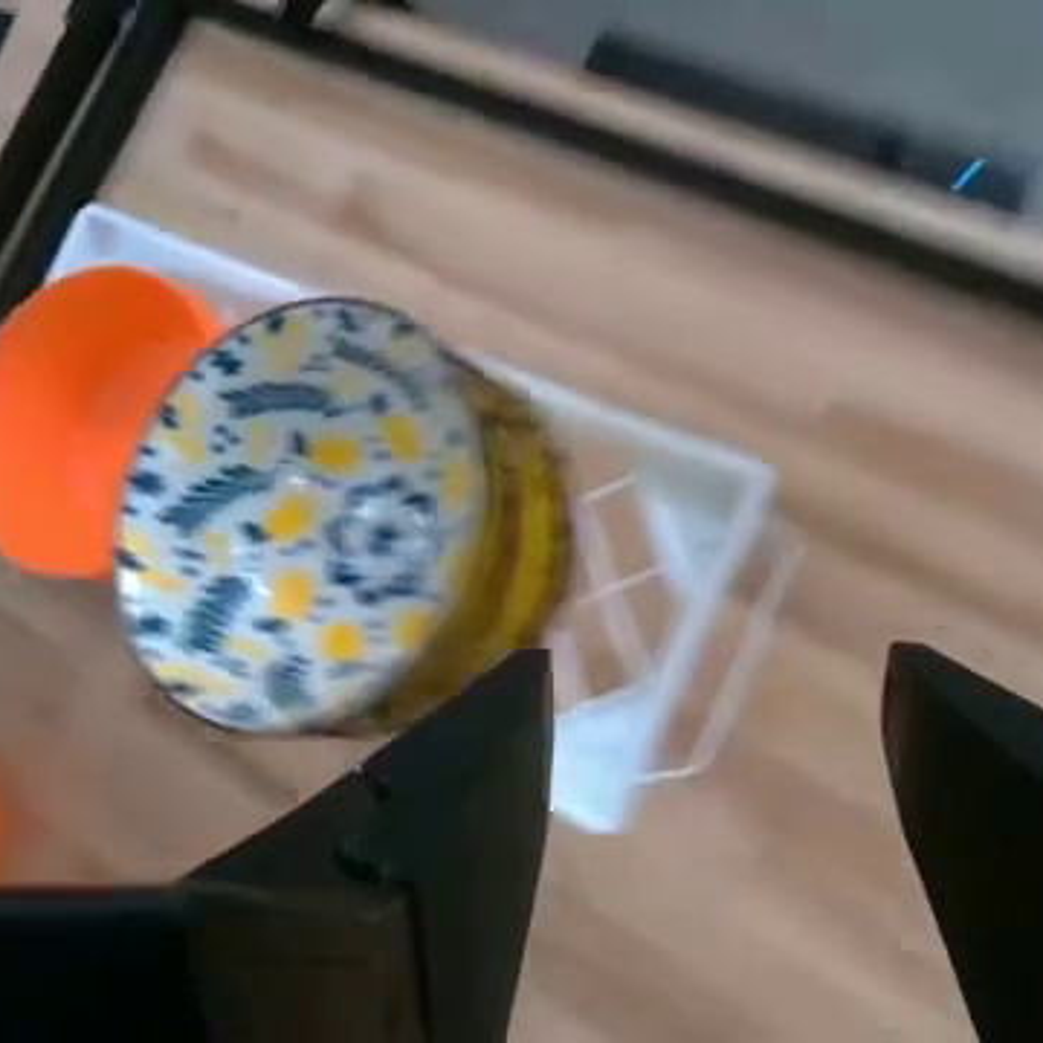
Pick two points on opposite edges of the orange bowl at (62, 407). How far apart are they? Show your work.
True span ≈ 12.0 cm
Opposite edges: (2, 555), (136, 266)
Span in pixels = √((136 − 2)² + (555 − 266)²) = 319 px
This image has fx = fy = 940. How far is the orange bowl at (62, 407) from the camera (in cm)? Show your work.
Distance from the camera = focal length × true span ÷ span in pixels = 940 × 12.0 ÷ 319 = 35.4 cm
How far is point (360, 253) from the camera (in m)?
0.573
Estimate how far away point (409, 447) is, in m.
0.256
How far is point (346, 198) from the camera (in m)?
0.582
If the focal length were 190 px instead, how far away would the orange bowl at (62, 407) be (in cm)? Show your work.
Distance from the camera = focal length × true span ÷ span in pixels = 190 × 12.0 ÷ 319 = 7.1 cm
